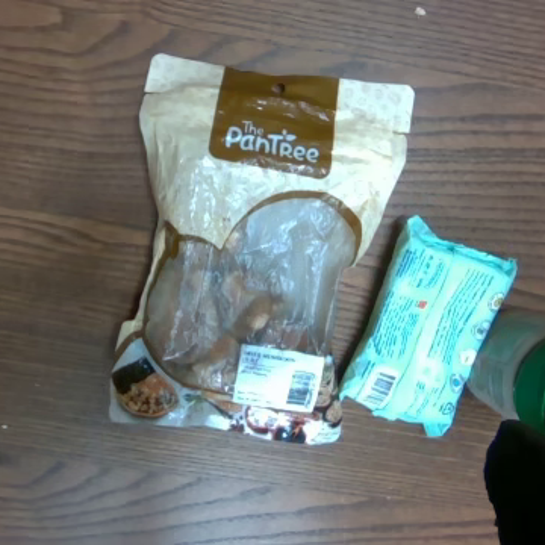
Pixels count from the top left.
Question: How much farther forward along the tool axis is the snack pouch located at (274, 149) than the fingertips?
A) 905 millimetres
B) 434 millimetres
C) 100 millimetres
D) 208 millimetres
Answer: D)

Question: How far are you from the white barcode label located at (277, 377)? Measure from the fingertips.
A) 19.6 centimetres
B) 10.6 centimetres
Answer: A)

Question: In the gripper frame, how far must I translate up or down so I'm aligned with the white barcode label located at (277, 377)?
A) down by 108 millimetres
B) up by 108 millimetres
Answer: A)

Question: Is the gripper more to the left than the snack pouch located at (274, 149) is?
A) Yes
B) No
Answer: A)

